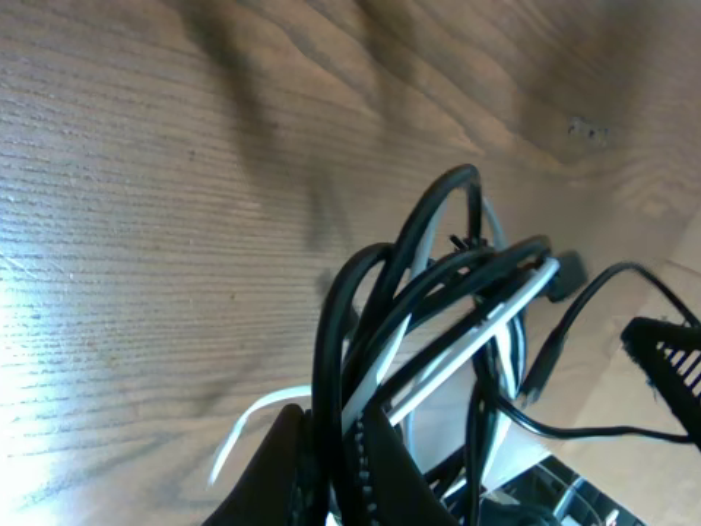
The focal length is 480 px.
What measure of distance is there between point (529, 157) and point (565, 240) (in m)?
0.152

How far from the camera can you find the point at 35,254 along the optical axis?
162 mm

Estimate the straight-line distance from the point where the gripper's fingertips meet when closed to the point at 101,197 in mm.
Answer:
127

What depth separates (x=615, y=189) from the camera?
496mm

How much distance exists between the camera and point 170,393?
0.230 meters

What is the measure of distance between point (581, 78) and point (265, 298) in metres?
0.286

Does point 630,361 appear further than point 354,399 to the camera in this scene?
Yes

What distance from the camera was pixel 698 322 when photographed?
2.496ft

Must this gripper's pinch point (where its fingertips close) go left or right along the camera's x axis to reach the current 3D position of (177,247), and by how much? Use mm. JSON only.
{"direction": "left", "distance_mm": 69}

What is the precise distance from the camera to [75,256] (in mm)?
171

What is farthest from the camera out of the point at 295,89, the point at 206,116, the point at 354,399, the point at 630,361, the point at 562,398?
the point at 630,361

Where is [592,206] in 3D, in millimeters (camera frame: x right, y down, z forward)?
(239, -56, 477)

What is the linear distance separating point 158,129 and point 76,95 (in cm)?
2.9

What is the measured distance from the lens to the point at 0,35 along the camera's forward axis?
13.1cm

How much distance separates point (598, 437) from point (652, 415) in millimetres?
102

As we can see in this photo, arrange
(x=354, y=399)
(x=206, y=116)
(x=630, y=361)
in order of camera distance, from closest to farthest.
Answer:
(x=354, y=399) < (x=206, y=116) < (x=630, y=361)

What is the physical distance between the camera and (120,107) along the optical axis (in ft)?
0.523

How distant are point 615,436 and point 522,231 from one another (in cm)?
64.2

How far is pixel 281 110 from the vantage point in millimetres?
201

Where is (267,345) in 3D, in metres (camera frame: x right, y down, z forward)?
(-0.046, 0.045, 0.260)

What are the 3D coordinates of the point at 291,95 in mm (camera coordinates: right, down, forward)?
(-25, -71, 201)

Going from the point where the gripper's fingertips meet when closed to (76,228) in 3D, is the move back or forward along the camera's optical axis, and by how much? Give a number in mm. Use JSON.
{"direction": "forward", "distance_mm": 72}

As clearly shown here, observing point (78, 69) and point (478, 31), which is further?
point (478, 31)

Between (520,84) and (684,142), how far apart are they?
39.7cm

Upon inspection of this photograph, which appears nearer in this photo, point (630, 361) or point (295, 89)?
point (295, 89)

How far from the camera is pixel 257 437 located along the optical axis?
0.291 m

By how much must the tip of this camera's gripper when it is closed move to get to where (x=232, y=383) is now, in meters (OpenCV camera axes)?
(-0.060, 0.032, 0.160)
